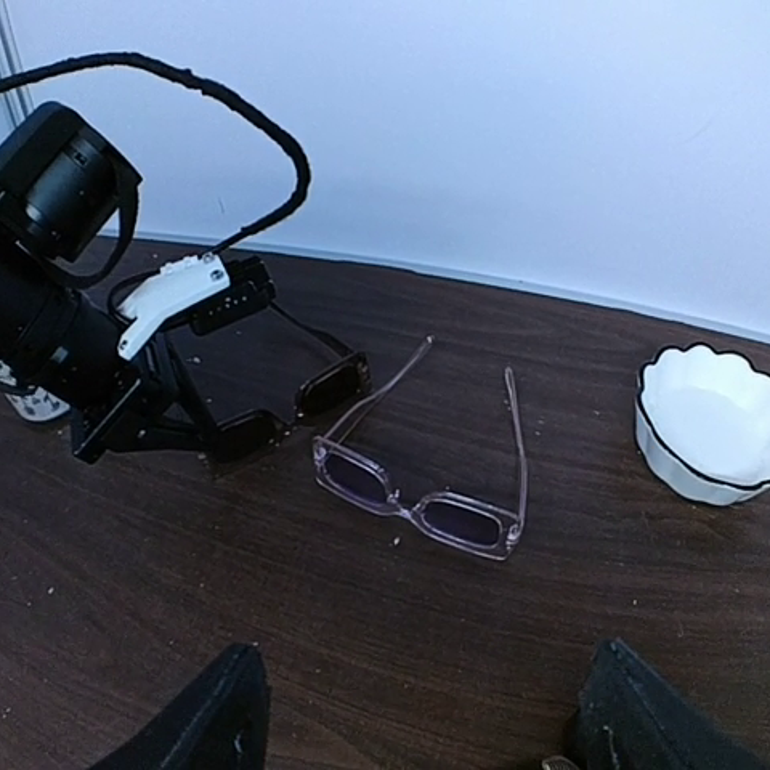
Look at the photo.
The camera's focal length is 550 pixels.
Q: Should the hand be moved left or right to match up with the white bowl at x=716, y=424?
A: right
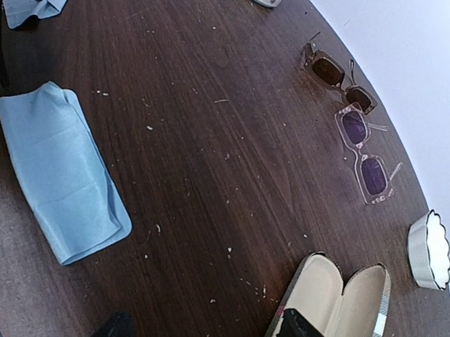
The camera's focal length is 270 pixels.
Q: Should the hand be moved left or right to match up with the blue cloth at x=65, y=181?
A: left
